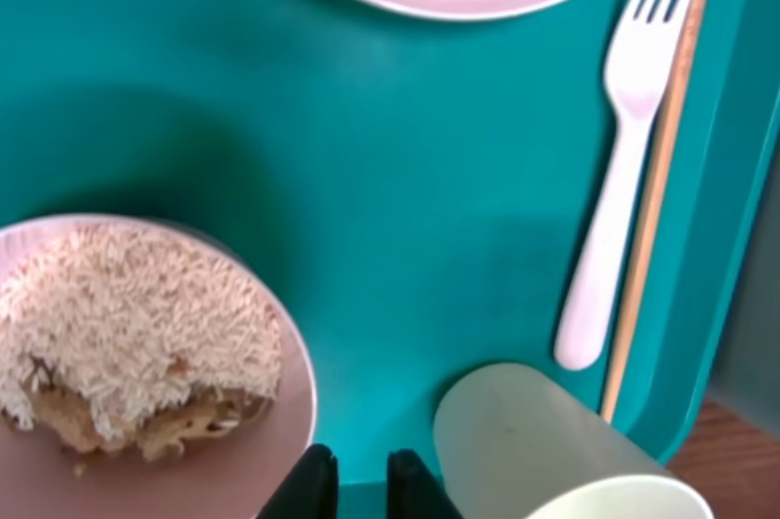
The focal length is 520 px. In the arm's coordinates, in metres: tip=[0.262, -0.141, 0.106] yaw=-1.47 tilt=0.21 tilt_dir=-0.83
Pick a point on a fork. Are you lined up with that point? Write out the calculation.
Fork: pixel (642, 49)
Spot straight below the gripper: (313, 279)
Gap right in the image ≈ 0.116 m
Gap up in the image ≈ 0.084 m
Image right, in the arm's axes = (cos(yaw), sin(yaw)) = (cos(-1.47), sin(-1.47)) = (0.101, -0.995)
Image up, in the arm's axes = (-sin(yaw), cos(yaw)) = (0.995, 0.101)
Move = gap right * image right + gap up * image up = 0.116 * (0.101, -0.995) + 0.084 * (0.995, 0.101) = (0.095, -0.107) m
New position = tip + move = (0.262, -0.141) + (0.095, -0.107) = (0.357, -0.248) m
Length of the move = sqrt(0.095^2 + (-0.107)^2) = 0.143 m
Lined up (within 0.02 m)? 0.143 >= 0.02, so no
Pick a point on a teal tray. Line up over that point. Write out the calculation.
Teal tray: pixel (373, 142)
Spot straight below the gripper: (313, 279)
Gap right in the image ≈ 0.022 m
Gap up in the image ≈ 0.051 m
Image right, in the arm's axes = (cos(yaw), sin(yaw)) = (cos(-1.47), sin(-1.47)) = (0.101, -0.995)
Image up, in the arm's axes = (-sin(yaw), cos(yaw)) = (0.995, 0.101)
Move = gap right * image right + gap up * image up = 0.022 * (0.101, -0.995) + 0.051 * (0.995, 0.101) = (0.053, -0.017) m
New position = tip + move = (0.262, -0.141) + (0.053, -0.017) = (0.315, -0.158) m
Length of the move = sqrt(0.053^2 + (-0.017)^2) = 0.056 m
Lined up before the move (within 0.02 m)? 0.056 >= 0.02, so no
